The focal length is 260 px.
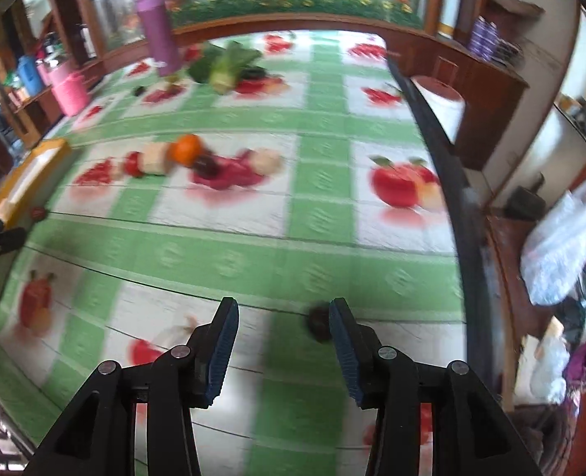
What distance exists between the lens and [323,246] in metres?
0.20

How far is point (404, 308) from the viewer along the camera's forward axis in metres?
0.17

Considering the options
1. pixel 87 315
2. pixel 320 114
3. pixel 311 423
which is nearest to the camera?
pixel 311 423

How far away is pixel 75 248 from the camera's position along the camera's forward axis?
20.0cm

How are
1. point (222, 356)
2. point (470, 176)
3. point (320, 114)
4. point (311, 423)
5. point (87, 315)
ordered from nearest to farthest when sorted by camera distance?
point (222, 356)
point (311, 423)
point (87, 315)
point (320, 114)
point (470, 176)

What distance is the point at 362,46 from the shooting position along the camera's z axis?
0.41 meters

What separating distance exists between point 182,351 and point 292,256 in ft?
0.43

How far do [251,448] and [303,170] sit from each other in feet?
0.79

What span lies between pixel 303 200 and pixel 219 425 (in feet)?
0.64

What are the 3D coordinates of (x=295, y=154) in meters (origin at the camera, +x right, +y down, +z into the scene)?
(0.003, -0.088, 0.259)

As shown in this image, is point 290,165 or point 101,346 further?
point 290,165

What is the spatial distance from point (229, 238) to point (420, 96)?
385 millimetres

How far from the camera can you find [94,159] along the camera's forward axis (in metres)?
0.28

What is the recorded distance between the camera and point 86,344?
151 millimetres

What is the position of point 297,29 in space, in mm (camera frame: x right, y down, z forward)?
(36, -956, 877)

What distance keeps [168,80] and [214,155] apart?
0.29m

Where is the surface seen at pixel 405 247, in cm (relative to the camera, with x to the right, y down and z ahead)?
(9.5, 0.8, 19.9)

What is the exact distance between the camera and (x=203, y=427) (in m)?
0.13

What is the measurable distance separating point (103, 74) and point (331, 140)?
1606 mm

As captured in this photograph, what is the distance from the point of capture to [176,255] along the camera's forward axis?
19.8 cm

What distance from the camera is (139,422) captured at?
0.12 metres

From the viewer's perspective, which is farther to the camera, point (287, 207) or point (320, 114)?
point (320, 114)

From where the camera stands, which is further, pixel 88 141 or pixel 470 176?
pixel 470 176
